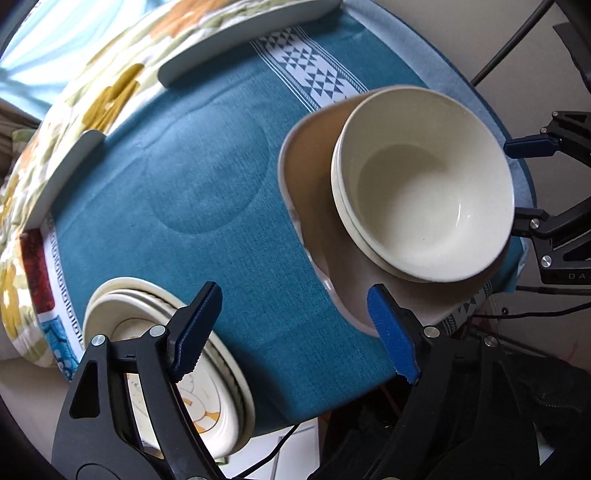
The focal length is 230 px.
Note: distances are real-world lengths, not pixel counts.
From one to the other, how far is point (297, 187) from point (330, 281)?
53 mm

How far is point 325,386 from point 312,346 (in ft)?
0.14

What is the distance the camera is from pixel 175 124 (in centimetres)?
19.4

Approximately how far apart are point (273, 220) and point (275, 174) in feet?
0.13

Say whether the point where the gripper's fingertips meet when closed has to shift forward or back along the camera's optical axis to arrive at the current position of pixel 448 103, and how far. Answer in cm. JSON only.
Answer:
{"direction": "back", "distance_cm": 3.1}

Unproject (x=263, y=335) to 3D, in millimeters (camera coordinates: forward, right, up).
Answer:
(165, -26, -86)

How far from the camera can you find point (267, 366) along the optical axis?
16.0 cm

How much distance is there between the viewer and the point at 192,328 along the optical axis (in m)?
0.07

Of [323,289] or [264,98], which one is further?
[264,98]

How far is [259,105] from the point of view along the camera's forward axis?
0.629 ft

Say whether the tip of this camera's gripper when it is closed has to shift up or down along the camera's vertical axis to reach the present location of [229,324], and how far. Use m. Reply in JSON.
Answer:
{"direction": "down", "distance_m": 0.044}

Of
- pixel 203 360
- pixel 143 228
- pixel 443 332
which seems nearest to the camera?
pixel 203 360

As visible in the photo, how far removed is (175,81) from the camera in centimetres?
19.7

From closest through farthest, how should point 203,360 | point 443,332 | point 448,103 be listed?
point 448,103
point 203,360
point 443,332

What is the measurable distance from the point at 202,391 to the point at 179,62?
32.8cm

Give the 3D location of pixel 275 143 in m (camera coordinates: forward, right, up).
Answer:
(0.186, -0.017, 0.073)

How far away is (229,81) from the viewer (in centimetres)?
19.7

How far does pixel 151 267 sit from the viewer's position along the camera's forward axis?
176mm

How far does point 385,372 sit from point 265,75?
11.95 inches

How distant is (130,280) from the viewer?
0.462 ft

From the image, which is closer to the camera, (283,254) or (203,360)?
(203,360)

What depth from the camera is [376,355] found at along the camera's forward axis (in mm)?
156

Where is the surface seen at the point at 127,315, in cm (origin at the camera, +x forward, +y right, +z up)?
(14.3, -14.4, -7.5)

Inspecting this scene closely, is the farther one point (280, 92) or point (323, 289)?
point (280, 92)

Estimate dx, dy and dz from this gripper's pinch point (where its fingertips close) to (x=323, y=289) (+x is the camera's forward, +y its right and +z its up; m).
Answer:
(0.038, 0.022, -0.013)

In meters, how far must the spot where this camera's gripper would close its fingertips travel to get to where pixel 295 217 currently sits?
0.04

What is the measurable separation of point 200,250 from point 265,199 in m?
0.07
